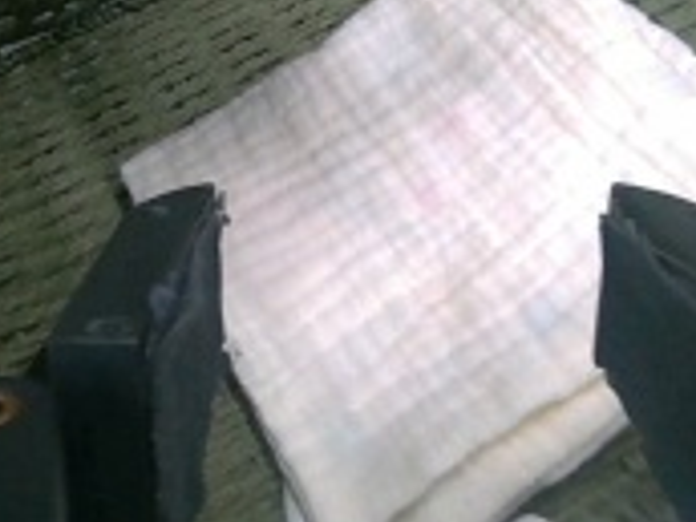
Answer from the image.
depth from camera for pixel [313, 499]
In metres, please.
0.209 m
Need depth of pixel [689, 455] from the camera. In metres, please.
0.082 m
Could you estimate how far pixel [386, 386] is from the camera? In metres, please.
0.218 m
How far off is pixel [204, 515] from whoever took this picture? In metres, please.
0.226 m
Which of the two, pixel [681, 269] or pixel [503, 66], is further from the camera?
pixel [503, 66]
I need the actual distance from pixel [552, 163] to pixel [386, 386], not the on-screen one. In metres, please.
0.074 m
